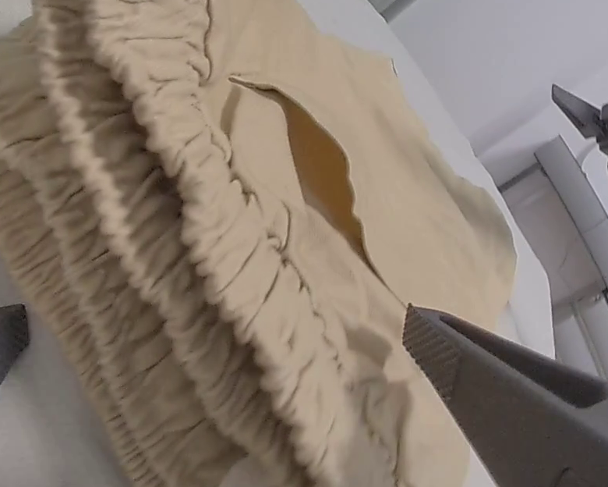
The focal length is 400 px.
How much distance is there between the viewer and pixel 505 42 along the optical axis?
1.80 m

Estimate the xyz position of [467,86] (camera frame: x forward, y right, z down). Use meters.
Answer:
(1.942, 0.862, -0.742)

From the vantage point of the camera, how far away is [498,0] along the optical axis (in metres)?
1.75

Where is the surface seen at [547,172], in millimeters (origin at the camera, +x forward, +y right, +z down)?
(2209, 1405, -319)

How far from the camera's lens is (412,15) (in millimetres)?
1948

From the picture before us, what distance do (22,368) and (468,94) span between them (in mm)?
2218

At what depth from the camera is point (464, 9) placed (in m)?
1.83

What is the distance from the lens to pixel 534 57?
176.9 cm

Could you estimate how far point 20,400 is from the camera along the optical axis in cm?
6.7

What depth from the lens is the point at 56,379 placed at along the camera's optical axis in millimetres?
75

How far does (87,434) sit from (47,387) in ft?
0.04

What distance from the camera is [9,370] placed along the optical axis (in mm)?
67

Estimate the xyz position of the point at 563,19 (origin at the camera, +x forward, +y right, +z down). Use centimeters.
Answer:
(165.4, 132.5, -95.8)

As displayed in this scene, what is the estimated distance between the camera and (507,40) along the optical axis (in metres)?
1.79
